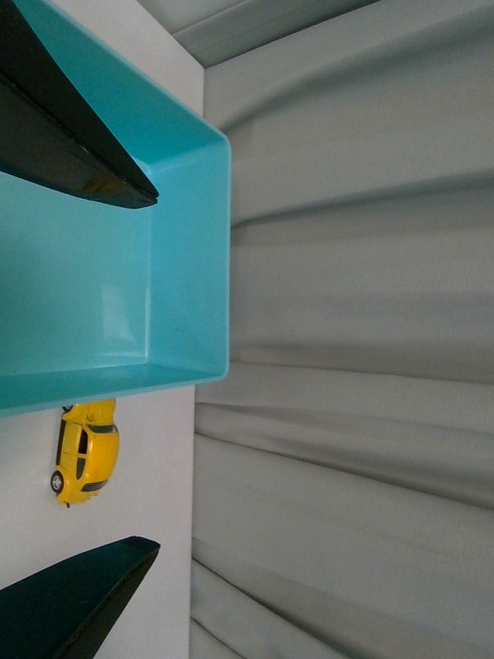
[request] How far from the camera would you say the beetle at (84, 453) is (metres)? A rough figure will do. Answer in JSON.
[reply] {"value_m": 0.34}
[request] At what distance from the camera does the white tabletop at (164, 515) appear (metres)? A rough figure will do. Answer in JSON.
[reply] {"value_m": 0.48}
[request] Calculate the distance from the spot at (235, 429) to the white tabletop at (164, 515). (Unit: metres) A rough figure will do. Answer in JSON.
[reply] {"value_m": 0.13}
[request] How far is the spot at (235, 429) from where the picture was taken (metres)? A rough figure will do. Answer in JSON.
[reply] {"value_m": 0.49}
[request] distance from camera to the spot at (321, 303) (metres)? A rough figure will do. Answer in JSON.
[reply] {"value_m": 0.43}
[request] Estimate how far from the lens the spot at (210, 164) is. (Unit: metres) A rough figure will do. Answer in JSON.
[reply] {"value_m": 0.42}
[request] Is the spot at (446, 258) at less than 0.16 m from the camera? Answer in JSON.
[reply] {"value": false}
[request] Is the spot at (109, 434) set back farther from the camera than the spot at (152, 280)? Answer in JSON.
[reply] {"value": false}
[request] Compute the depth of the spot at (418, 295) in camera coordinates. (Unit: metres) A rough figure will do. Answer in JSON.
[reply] {"value_m": 0.38}
